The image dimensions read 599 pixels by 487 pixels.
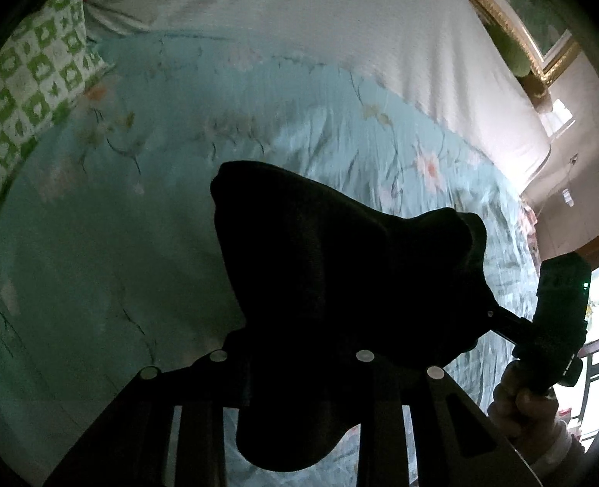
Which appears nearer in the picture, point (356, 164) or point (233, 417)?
point (233, 417)

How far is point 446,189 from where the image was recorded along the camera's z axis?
1.393 ft

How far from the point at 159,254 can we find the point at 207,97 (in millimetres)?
224

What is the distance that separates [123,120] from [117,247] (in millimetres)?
173

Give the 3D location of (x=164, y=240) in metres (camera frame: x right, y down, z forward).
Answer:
(-0.125, -0.003, 0.194)

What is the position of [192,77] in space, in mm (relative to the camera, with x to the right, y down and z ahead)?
(-155, -249, 261)

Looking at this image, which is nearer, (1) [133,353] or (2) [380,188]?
(1) [133,353]

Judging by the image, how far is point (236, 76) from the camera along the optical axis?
11.32 inches

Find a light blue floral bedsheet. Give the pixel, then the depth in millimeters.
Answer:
[105, 242], 167 millimeters

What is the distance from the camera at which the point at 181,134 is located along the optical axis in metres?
0.236

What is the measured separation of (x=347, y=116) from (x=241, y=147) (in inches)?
7.50

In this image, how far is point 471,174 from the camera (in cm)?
49.4

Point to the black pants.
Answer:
(327, 284)

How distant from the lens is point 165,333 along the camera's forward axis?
0.169m

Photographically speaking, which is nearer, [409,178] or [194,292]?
[194,292]

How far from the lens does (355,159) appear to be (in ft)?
1.081

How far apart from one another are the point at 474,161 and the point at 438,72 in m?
0.291

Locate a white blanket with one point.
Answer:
(373, 35)

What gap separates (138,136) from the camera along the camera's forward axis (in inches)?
8.36

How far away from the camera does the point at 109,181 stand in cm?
18.4
